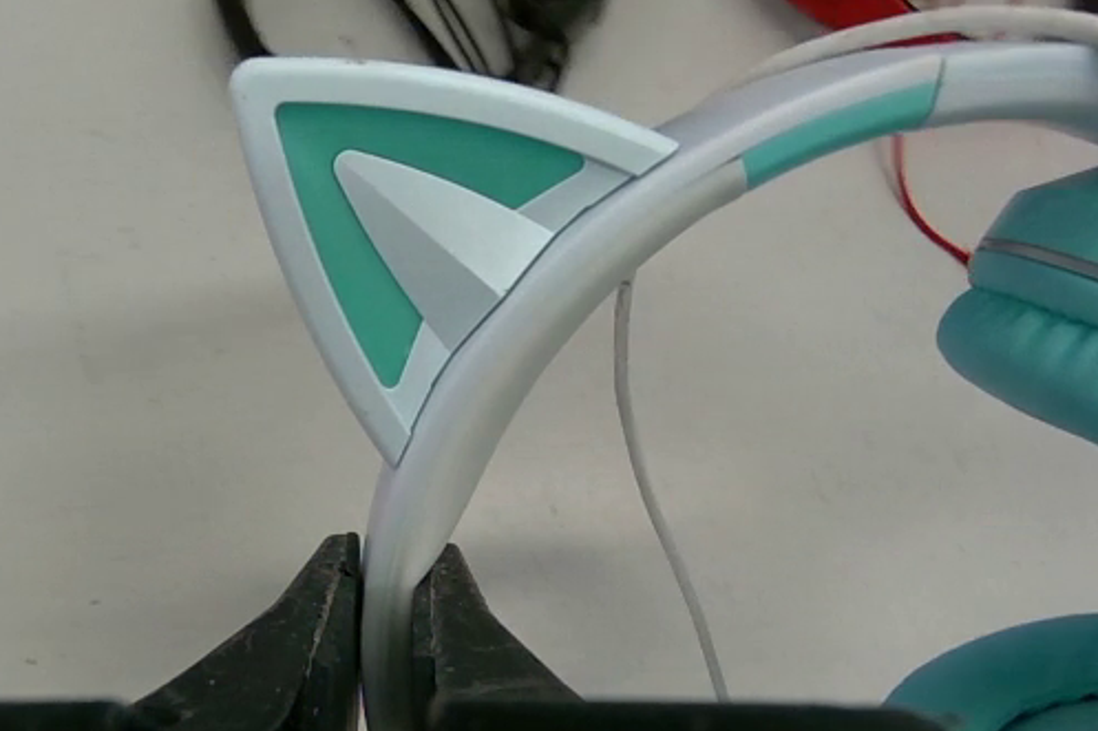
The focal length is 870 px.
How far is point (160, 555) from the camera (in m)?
0.35
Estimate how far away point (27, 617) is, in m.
0.35
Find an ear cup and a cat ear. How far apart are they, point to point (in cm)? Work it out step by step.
Ear cup: pixel (1050, 332), depth ≈ 11.7 cm
Cat ear: pixel (412, 188), depth ≈ 10.6 cm
Gap across the image ≈ 8.8 cm
Depth gap = 11.7 - 10.6 = 1.1 cm
Total distance = √(gap across the image² + depth gap²) = √(8.8² + 1.1²) = 8.9 cm
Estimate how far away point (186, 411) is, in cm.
36.7
